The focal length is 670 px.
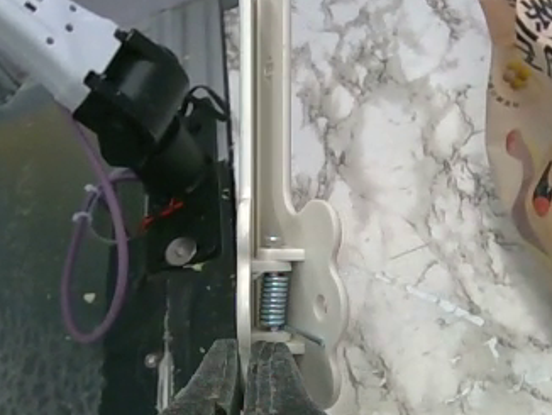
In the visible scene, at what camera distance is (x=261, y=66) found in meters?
0.162

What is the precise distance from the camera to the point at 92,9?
0.821 m

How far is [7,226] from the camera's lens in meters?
0.700

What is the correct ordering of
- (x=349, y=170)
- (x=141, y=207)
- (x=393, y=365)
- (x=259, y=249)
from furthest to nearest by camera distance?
1. (x=141, y=207)
2. (x=349, y=170)
3. (x=393, y=365)
4. (x=259, y=249)

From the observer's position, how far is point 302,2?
2.418 feet

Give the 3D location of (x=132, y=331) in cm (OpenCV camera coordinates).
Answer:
(-12.0, 10.3, 55.1)

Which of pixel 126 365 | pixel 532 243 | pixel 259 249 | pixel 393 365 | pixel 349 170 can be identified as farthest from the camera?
pixel 349 170

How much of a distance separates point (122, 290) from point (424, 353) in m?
0.265

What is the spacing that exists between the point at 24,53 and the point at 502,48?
0.335 m

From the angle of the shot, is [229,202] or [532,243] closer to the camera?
[532,243]

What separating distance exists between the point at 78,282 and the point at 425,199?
12.57 inches

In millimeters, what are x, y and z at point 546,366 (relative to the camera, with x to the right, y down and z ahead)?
(170, 100, 410)

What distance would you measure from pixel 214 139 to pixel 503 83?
0.316 metres

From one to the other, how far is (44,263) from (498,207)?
1.376 ft

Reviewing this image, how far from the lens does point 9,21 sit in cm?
48.7

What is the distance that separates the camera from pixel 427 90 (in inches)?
23.20

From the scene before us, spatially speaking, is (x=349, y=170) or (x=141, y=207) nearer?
(x=349, y=170)

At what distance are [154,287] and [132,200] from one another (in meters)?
0.113

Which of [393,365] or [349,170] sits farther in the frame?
[349,170]

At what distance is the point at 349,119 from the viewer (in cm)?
60.5

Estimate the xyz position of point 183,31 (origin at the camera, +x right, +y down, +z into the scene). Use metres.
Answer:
(-0.106, -0.201, 0.789)

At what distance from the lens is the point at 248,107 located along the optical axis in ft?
0.528

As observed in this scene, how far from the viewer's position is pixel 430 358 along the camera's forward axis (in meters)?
0.442
